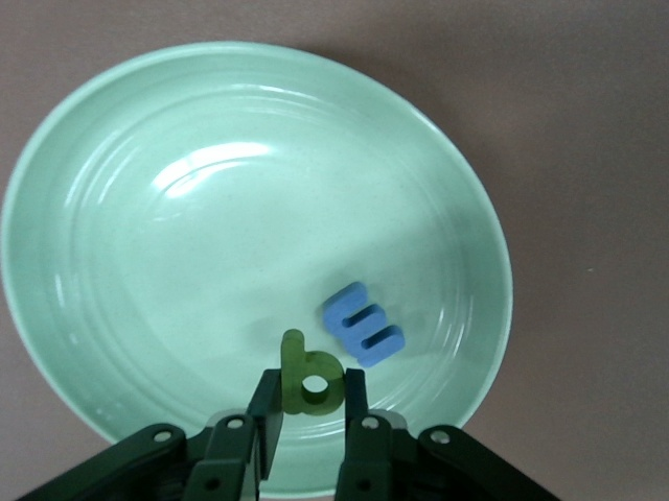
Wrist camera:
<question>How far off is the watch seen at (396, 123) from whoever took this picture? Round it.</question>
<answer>no watch in view</answer>
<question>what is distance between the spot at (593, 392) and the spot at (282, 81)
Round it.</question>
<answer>20 cm</answer>
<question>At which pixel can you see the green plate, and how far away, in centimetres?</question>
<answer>(157, 261), 18 cm</answer>
